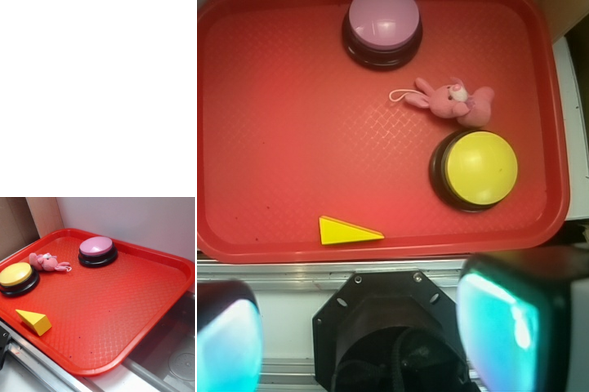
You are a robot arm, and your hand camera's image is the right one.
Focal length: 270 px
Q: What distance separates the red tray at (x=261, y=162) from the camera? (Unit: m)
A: 0.306 m
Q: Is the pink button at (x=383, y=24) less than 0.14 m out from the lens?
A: No
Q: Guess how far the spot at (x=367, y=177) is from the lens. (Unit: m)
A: 0.320 m
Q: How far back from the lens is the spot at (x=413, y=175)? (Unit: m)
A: 0.326 m
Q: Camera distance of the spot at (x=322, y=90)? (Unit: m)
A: 0.321 m
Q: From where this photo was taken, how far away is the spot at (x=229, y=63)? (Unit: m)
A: 0.308 m
